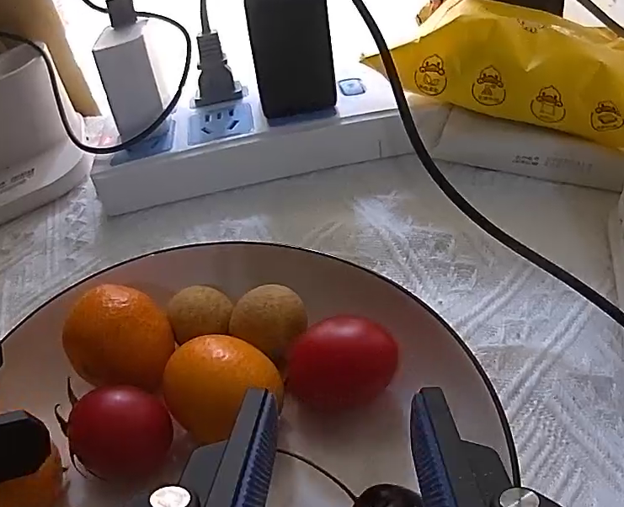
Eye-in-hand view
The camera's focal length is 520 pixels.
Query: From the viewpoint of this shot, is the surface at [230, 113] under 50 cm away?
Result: Yes
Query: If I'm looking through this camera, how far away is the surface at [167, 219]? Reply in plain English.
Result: 25.0 cm, roughly.
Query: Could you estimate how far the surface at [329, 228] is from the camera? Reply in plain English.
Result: About 22.7 cm from the camera.
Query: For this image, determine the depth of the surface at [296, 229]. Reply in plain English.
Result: Estimated at 23.1 cm.
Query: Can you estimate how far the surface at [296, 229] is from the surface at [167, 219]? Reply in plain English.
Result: Approximately 6.8 cm.
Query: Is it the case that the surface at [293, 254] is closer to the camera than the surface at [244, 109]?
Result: Yes
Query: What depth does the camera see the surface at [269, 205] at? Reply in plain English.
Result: The camera is 24.6 cm from the surface at [269, 205].
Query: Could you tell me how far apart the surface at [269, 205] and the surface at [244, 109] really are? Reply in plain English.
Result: Roughly 5.8 cm in a straight line.
